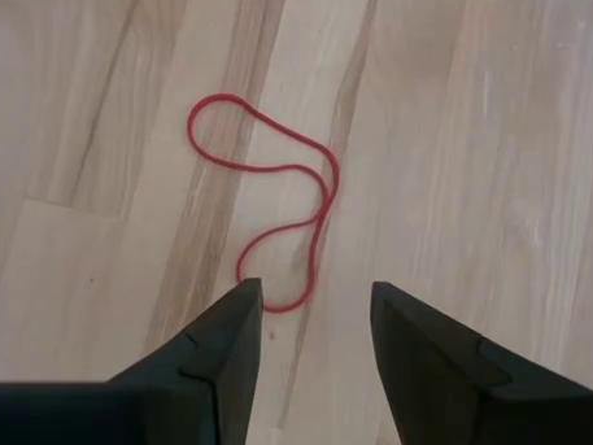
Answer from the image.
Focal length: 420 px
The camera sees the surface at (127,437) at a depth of 0.035 m.
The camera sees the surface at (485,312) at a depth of 0.219 m.
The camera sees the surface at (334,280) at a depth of 0.207 m.
